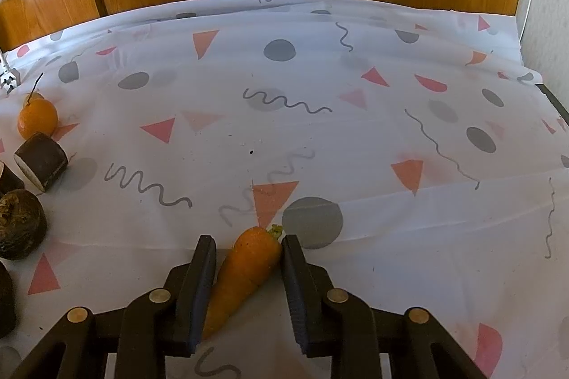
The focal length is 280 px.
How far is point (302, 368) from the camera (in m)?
0.09
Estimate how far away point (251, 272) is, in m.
0.11
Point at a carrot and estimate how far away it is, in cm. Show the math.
Position in the image: (242, 274)
Edges: (219, 267), (256, 291)
Size in the image = sqrt((256 - 219)**2 + (291 - 267)**2) = 44 px
True size ~ 1.8 cm
Depth = focal length * true size / size in the image = 280 * 1.8 / 44 = 11.5 cm
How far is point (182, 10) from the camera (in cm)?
34.1
